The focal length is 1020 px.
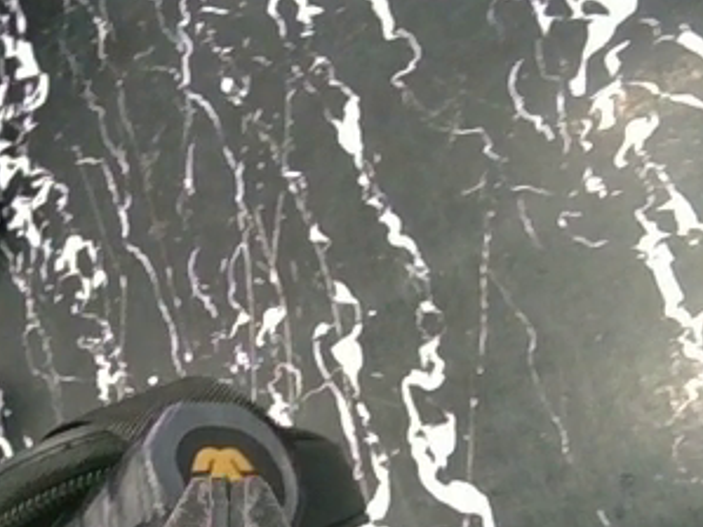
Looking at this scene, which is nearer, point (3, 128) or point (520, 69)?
point (520, 69)

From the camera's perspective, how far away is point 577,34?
455 mm

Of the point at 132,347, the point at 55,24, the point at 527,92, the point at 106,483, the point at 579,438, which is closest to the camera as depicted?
the point at 106,483

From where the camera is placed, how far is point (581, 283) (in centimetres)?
43.4

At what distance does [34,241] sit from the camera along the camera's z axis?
0.61m

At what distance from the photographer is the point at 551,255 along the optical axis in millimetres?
443

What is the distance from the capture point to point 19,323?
60.3cm

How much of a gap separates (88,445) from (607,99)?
32.5cm

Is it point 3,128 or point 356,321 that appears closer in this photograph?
point 356,321

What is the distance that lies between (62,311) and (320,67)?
0.685ft

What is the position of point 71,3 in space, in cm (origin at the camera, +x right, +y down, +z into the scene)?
(-17.2, -15.8, 62.4)

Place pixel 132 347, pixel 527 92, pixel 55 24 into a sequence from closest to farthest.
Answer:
1. pixel 527 92
2. pixel 132 347
3. pixel 55 24

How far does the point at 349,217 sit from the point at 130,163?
5.94 inches

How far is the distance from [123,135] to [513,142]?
235mm

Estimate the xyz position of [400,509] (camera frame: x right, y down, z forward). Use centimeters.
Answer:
(2.2, 11.1, 45.6)

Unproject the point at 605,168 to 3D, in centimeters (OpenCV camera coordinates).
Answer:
(10.3, -3.8, 43.8)

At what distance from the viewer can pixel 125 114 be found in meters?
0.58

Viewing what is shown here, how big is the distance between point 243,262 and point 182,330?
0.169ft

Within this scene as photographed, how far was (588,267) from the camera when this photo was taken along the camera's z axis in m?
0.43

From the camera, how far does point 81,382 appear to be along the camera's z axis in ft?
1.87

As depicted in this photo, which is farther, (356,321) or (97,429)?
(356,321)

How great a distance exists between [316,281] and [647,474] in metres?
0.18

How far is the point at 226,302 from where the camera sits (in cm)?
52.4
